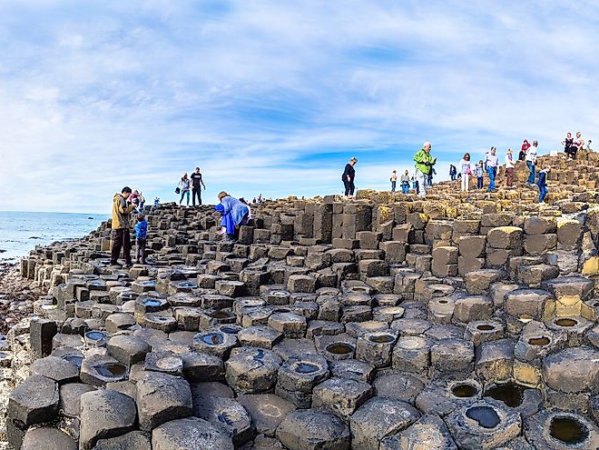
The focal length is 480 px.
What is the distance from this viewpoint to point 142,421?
4.41 metres

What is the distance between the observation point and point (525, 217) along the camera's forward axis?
8.31 meters

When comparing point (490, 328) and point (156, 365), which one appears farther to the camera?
point (490, 328)

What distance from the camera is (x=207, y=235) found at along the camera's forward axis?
50.8 feet

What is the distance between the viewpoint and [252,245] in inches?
480

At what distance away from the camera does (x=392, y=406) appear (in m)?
5.23

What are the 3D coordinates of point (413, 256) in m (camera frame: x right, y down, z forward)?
(2.23, 0.63, 9.55)

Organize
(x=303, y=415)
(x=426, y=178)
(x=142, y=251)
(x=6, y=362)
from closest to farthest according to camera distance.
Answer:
(x=303, y=415) → (x=6, y=362) → (x=142, y=251) → (x=426, y=178)

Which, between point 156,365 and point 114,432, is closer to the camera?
point 114,432

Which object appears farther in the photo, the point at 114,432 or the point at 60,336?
the point at 60,336

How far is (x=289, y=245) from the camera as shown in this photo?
11641 millimetres

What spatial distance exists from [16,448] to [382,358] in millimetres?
4266

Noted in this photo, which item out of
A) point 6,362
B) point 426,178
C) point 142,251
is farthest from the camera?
point 426,178

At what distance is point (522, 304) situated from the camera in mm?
6634

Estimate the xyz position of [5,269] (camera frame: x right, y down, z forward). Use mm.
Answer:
(-16356, 2482, 26024)

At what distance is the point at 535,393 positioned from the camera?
551 cm

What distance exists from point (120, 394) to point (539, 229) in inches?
262

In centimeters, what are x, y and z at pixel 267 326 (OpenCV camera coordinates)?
(-49, 154, 725)

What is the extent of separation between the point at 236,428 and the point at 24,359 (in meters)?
4.87

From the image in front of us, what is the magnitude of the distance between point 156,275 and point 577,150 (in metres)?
28.1

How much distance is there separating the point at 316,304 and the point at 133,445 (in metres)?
4.34

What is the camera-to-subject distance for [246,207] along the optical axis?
42.6ft

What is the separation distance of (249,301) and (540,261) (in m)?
4.82
